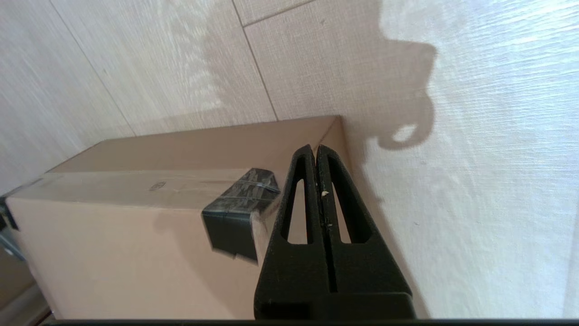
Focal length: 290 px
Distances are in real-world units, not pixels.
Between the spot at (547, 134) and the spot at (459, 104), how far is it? 49 millimeters
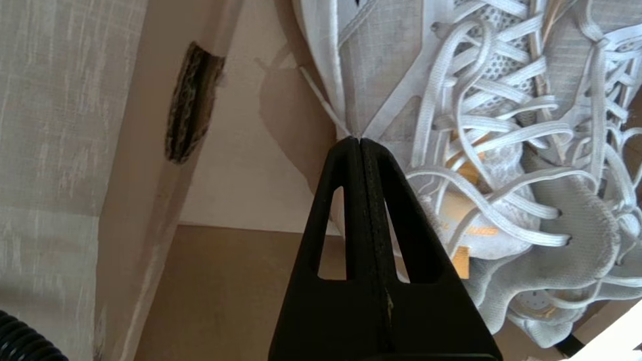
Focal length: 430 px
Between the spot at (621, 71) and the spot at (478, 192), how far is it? 88 millimeters
